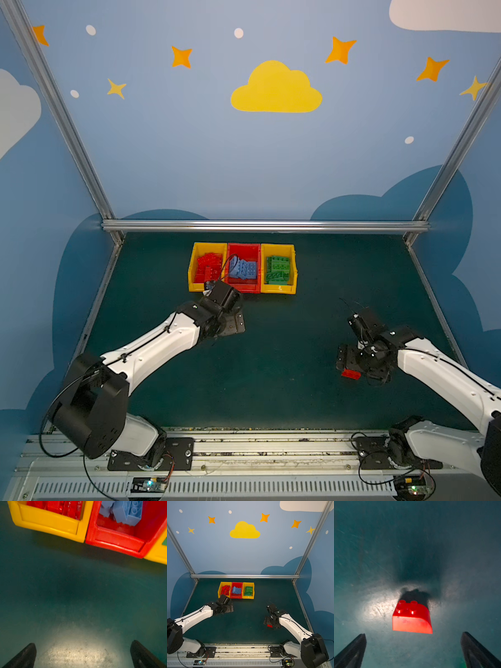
The gap between the jaw tips and the lone red lego at (412,619) is about 22mm.
